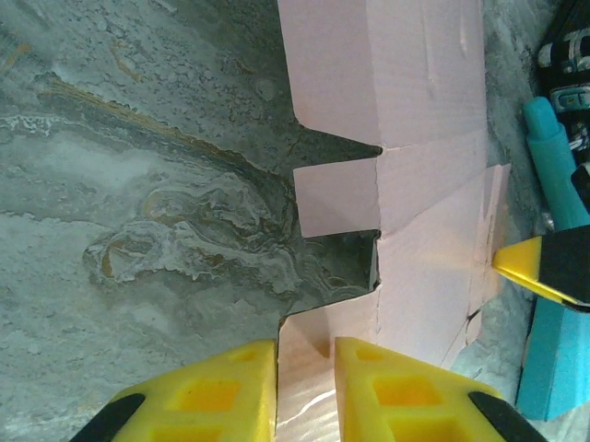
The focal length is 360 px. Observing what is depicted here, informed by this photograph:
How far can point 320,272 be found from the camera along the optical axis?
0.677ft

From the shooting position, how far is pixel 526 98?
355mm

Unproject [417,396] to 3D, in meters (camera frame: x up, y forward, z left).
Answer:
(-0.034, 0.070, -0.023)

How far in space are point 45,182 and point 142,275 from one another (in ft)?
0.159

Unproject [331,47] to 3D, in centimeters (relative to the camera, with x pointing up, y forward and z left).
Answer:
(5.6, 11.6, -1.0)

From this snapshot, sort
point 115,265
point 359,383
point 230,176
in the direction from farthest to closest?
point 230,176, point 115,265, point 359,383

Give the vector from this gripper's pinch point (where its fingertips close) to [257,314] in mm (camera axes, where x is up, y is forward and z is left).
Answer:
(-12, 90, 22)

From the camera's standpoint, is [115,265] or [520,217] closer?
[115,265]

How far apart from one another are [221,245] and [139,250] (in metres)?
0.036

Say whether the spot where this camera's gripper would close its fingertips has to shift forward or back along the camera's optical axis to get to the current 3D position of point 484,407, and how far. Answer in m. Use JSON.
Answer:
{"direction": "back", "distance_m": 0.035}

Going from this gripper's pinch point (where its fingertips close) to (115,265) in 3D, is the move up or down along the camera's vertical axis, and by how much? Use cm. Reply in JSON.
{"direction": "up", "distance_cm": 1.8}

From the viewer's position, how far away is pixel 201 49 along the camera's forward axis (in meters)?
0.153

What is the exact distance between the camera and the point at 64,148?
126 mm

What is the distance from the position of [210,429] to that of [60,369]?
0.106 metres

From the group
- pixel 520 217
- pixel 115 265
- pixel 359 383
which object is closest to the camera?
pixel 359 383

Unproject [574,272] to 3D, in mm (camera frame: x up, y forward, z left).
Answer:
(-37, 263, -202)

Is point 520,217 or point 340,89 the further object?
point 520,217

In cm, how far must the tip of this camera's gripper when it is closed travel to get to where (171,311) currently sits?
8.4

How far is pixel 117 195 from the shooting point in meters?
0.138

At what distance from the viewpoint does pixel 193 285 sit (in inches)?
6.31

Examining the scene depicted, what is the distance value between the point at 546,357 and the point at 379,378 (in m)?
0.434

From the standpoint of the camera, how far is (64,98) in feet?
0.410

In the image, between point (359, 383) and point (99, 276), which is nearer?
point (359, 383)

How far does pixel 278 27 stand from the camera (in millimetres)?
175

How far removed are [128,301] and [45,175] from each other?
5.6cm

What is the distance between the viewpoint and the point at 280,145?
18.2cm

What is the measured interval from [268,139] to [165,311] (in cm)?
9.2
